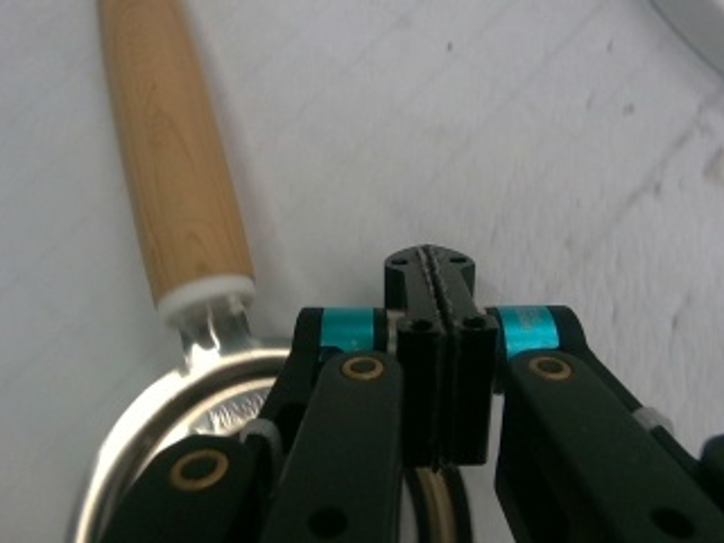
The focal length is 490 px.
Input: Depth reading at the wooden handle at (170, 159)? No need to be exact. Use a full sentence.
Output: From where the picture was taken, the wooden handle at (170, 159) is about 11 centimetres away.
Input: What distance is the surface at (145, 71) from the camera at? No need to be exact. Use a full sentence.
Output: Judging by eye, the surface at (145, 71) is 12 centimetres from the camera.
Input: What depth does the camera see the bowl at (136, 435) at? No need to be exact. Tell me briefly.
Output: The bowl at (136, 435) is at a depth of 9 centimetres.
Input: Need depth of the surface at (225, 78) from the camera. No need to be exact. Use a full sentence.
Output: Measured from the camera, the surface at (225, 78) is 14 centimetres away.
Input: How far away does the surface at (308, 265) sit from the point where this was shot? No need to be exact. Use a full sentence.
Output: From where the picture was taken, the surface at (308, 265) is about 12 centimetres away.
